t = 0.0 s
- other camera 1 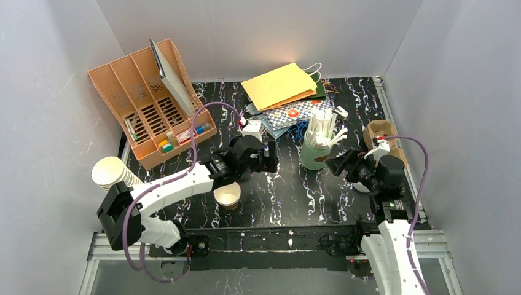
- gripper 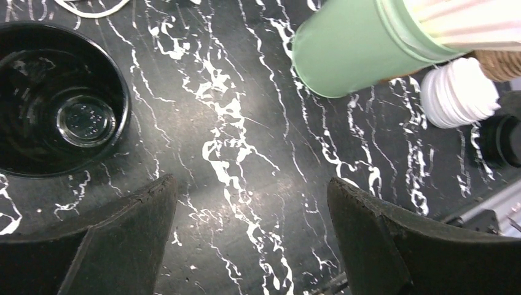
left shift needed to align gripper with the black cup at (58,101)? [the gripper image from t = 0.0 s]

Yes.

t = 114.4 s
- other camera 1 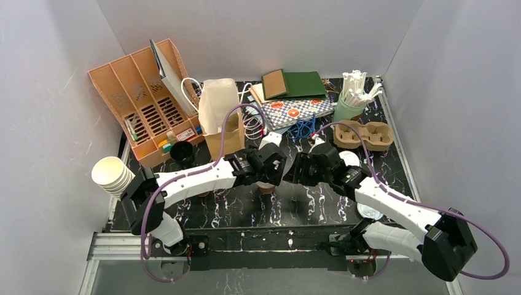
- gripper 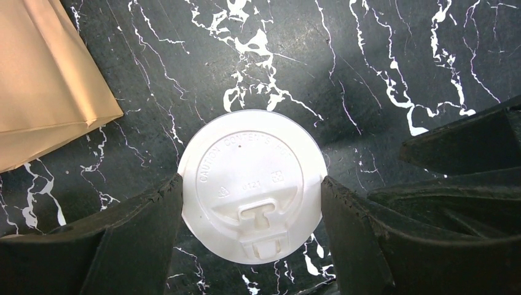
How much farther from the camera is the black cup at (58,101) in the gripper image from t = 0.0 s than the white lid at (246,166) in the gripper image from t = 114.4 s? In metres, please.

0.08

